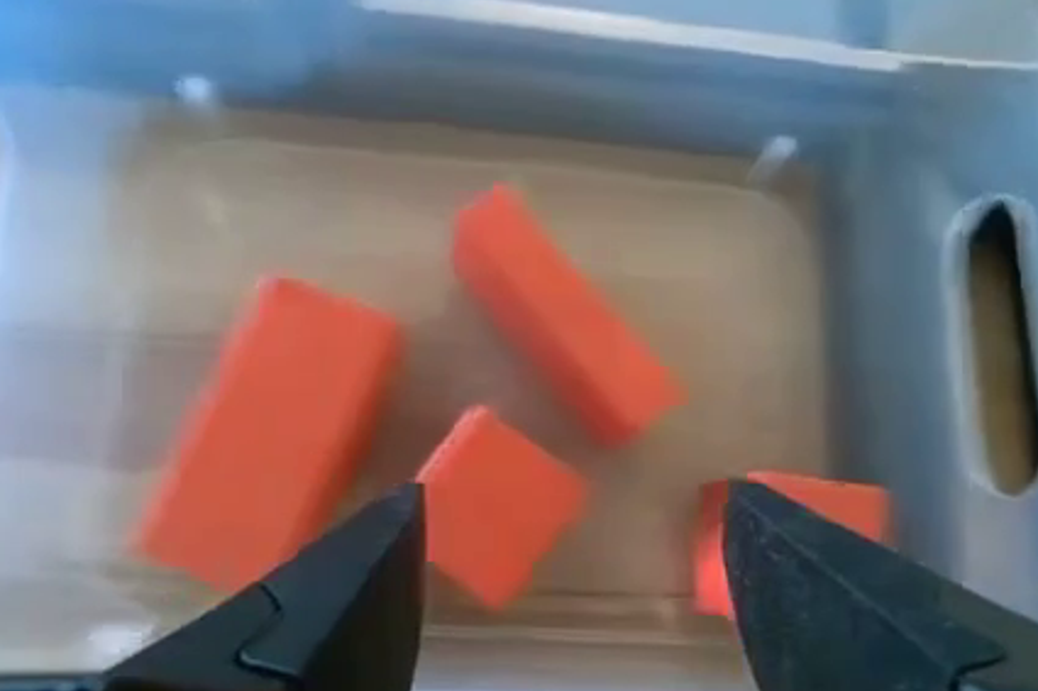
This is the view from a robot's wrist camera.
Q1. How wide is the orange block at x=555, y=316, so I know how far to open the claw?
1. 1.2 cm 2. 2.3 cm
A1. 2. 2.3 cm

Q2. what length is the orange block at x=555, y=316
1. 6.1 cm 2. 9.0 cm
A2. 1. 6.1 cm

